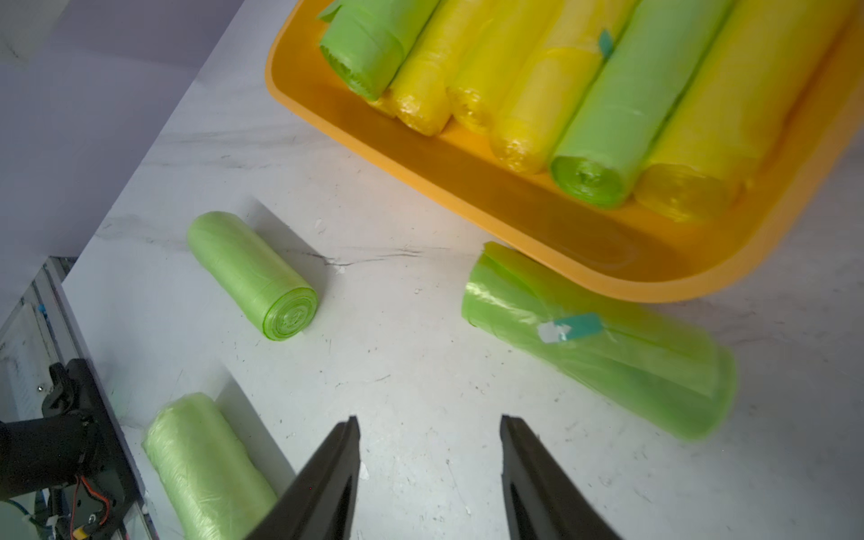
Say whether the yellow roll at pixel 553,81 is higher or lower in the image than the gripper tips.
Higher
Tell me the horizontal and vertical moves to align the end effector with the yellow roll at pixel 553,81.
Right: 3.0 in, up: 3.9 in
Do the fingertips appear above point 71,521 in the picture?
Yes
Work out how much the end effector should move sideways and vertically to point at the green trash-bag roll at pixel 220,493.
Left: 5.7 in, down: 5.6 in
